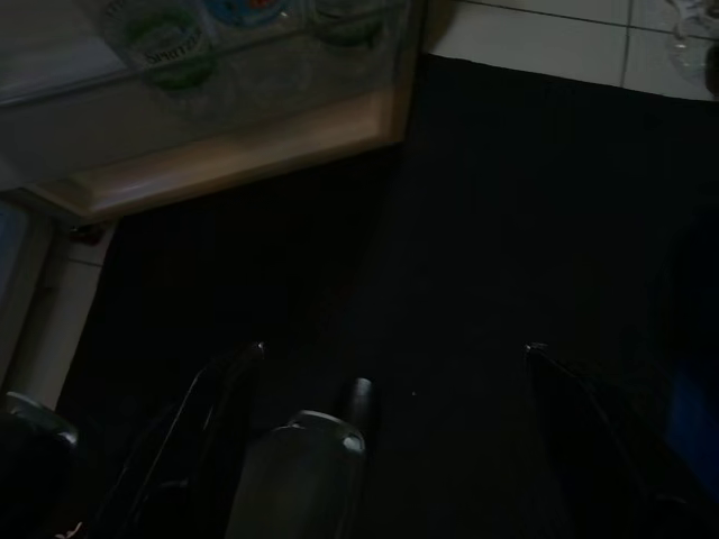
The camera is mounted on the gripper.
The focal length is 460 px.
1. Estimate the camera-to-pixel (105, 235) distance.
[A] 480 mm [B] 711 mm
[B] 711 mm
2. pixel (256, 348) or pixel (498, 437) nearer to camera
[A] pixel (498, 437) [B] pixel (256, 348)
[B] pixel (256, 348)
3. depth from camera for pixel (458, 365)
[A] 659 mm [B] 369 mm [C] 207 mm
[A] 659 mm
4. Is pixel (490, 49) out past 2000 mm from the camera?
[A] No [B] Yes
[A] No
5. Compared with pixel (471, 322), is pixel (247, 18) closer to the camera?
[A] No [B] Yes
[B] Yes
